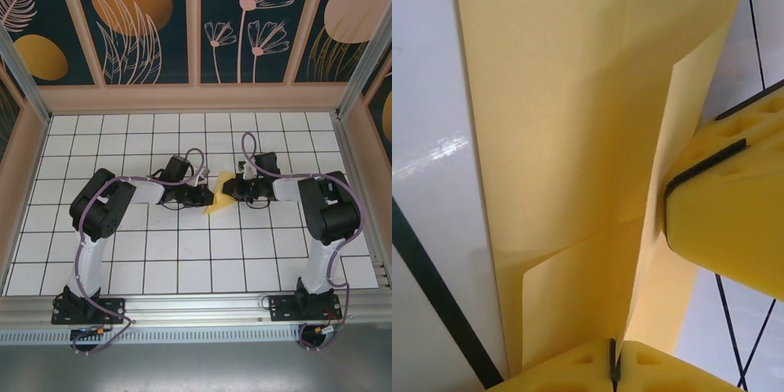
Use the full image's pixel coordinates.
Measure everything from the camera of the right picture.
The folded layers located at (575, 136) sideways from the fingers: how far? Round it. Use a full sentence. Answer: The arm's lateral step to align the jaws with the folded layers located at (575, 136) is 1 cm to the left.
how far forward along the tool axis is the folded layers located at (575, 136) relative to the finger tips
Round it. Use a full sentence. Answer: The remaining forward travel before the fingers are even with the folded layers located at (575, 136) is 2 cm.
